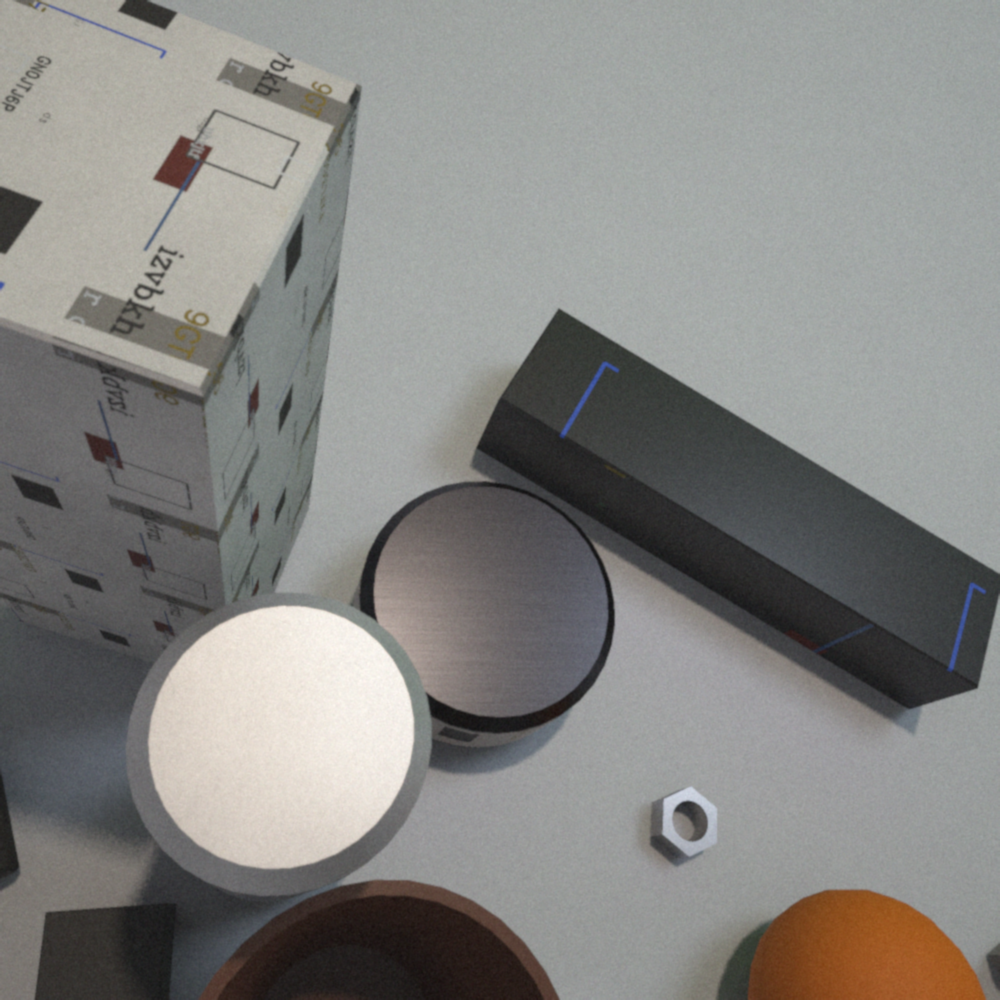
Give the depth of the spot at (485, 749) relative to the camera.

I'd say 294 mm.

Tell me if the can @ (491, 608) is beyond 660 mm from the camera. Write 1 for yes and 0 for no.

0

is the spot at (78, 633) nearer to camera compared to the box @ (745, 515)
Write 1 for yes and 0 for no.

1

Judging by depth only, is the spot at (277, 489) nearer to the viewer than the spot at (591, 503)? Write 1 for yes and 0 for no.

1

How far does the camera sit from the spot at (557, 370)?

About 318 mm from the camera.

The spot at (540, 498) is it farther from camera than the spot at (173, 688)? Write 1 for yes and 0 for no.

1

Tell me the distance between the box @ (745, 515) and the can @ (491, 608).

That's roughly 101 mm.

